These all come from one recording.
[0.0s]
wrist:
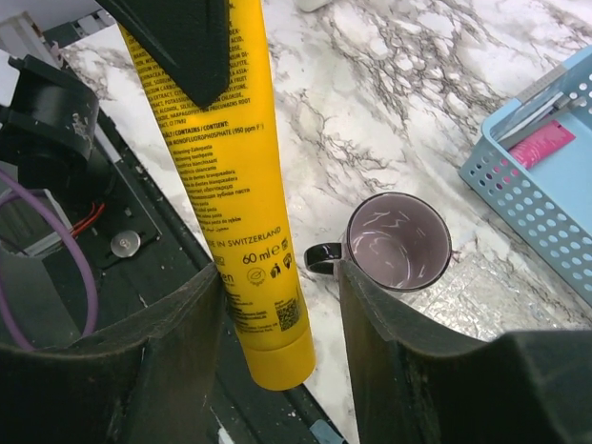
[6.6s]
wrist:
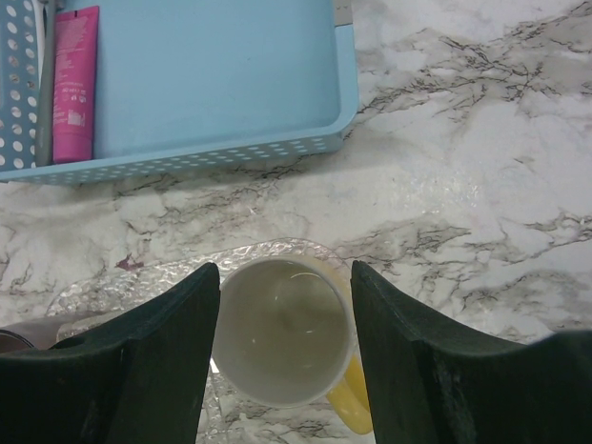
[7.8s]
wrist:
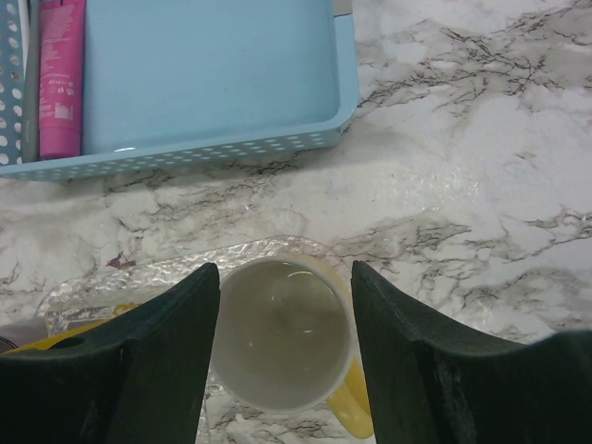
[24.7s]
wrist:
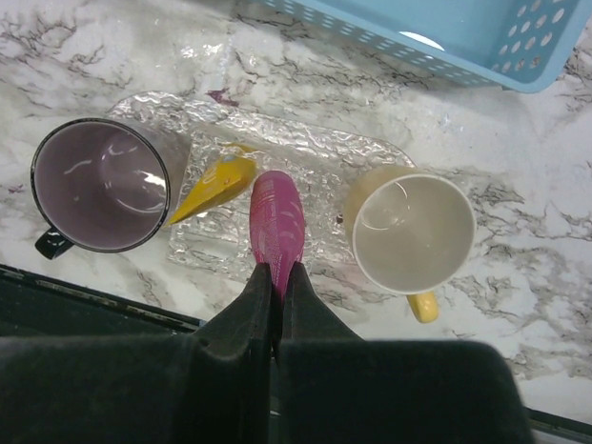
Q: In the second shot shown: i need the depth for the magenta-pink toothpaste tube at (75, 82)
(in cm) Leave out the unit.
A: 32.3
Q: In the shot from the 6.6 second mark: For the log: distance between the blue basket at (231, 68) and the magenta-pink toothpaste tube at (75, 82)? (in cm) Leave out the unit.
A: 13.6
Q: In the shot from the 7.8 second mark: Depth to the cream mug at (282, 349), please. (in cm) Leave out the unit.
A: 25.9
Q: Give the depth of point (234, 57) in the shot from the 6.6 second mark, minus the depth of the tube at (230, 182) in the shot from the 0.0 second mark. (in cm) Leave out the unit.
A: 20.5
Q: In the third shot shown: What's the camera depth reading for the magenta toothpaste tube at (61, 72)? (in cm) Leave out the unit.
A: 31.0
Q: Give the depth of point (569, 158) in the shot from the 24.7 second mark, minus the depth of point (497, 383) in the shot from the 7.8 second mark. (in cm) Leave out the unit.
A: 28.6
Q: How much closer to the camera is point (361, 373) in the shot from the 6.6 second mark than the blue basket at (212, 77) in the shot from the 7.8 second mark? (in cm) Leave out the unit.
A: 9.8
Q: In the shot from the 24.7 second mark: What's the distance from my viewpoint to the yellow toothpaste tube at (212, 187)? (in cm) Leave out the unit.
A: 20.3
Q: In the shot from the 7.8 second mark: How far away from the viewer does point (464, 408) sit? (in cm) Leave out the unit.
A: 5.4
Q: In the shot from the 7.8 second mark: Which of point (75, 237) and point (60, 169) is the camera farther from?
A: point (75, 237)
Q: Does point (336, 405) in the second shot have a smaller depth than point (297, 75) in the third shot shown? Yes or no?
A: Yes.
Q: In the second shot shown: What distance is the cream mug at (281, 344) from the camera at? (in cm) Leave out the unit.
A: 26.8
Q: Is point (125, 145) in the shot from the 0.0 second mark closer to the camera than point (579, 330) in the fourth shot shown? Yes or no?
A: No.
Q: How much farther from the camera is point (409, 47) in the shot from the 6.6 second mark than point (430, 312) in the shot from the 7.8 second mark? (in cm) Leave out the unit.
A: 20.6
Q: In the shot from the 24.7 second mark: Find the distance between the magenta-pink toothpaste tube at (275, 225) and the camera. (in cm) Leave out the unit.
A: 15.9
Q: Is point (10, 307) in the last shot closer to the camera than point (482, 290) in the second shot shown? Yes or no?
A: No.
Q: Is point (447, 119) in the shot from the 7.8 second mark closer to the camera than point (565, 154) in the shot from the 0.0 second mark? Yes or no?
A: Yes.
